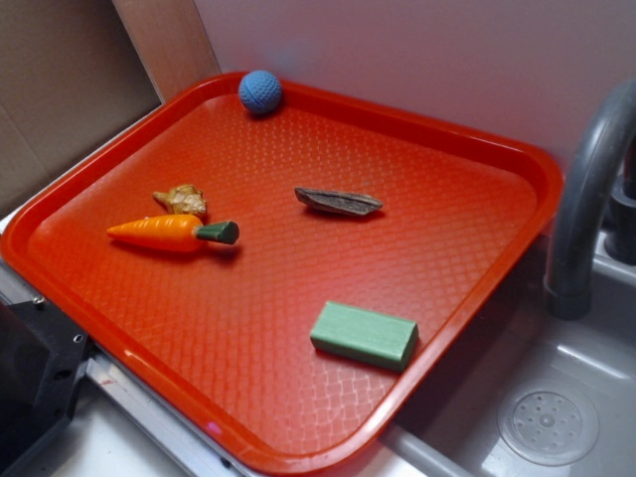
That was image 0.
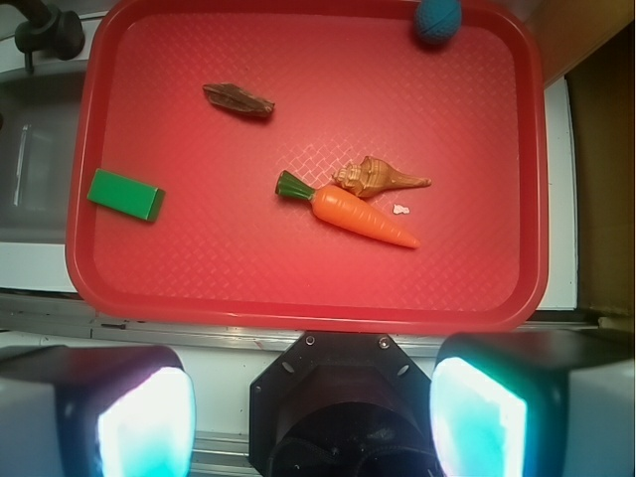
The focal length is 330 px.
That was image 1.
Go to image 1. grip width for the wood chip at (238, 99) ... 2.3 cm
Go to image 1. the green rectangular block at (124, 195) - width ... 3.1 cm
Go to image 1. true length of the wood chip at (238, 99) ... 6.9 cm
